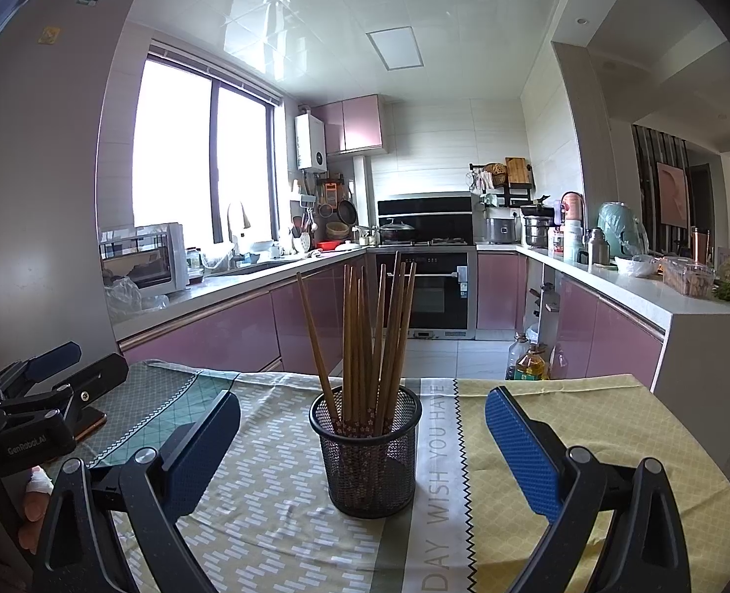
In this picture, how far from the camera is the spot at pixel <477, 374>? 185.0 cm
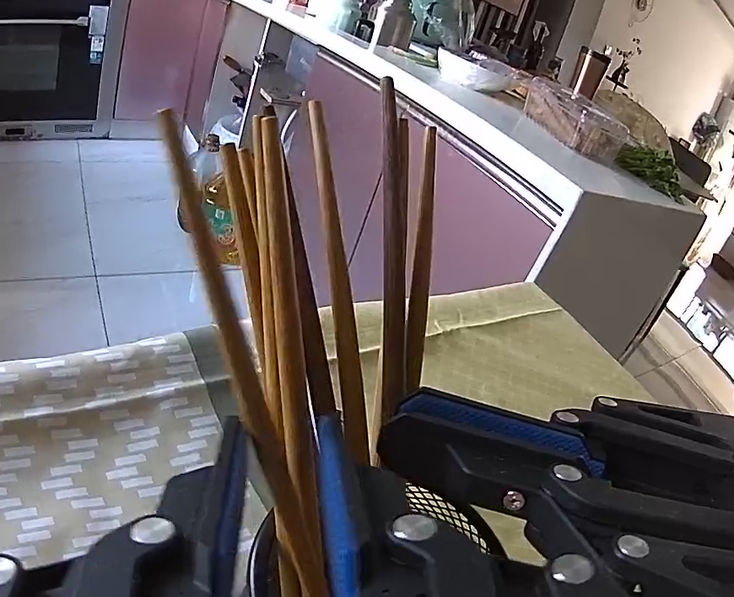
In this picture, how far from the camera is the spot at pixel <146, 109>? 206.3 cm
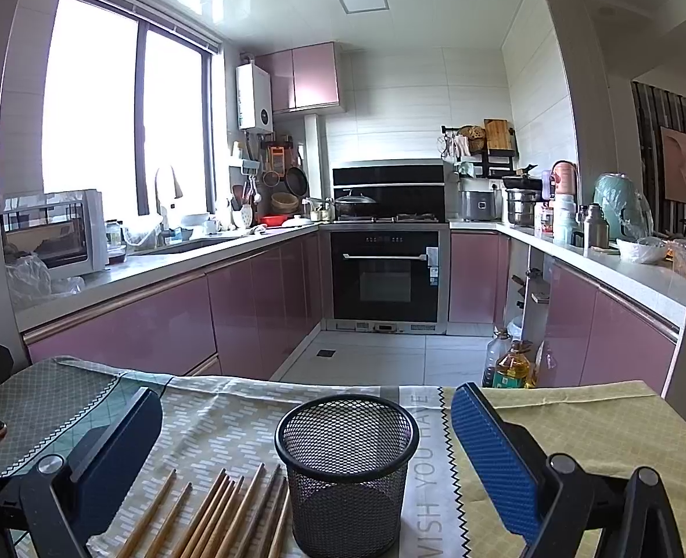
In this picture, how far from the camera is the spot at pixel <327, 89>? 252.0 cm
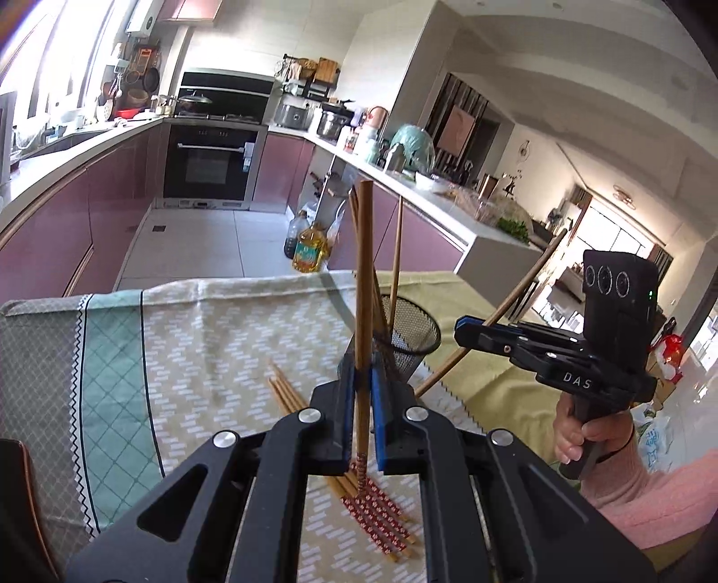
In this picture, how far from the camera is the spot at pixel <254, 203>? 225.3 cm
